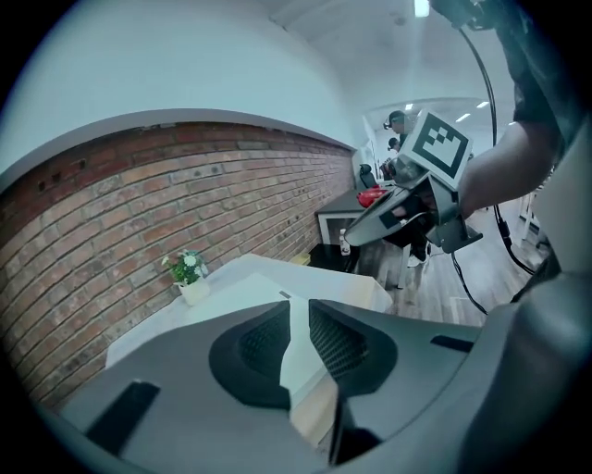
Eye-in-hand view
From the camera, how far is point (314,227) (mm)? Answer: about 1267 mm
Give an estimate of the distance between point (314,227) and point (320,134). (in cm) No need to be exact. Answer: about 85 cm
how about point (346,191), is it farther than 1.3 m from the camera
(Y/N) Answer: Y
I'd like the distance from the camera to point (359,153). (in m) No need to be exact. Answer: about 2.23 m
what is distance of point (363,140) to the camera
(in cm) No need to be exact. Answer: about 213 cm
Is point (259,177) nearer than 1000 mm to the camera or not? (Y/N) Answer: Y
